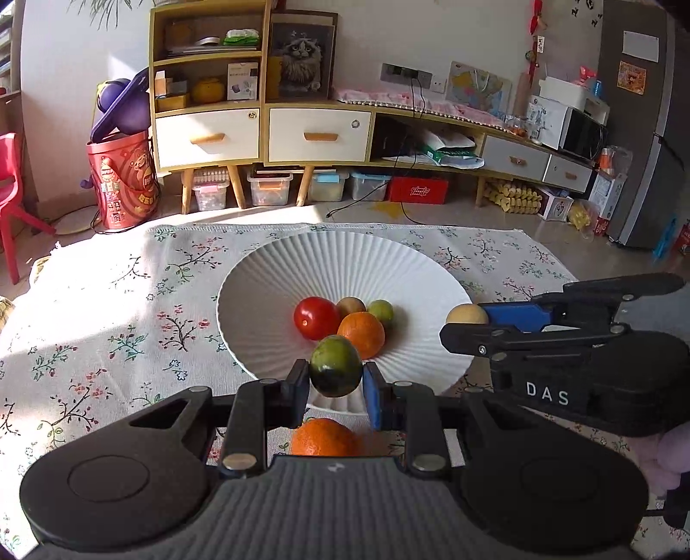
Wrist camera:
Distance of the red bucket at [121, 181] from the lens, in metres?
0.904
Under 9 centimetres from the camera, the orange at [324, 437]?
No.
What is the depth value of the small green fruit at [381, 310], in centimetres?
26.2
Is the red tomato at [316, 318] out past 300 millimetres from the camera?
No.
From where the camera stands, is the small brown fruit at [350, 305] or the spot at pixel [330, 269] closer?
small brown fruit at [350, 305]
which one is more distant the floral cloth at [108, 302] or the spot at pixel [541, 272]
spot at pixel [541, 272]
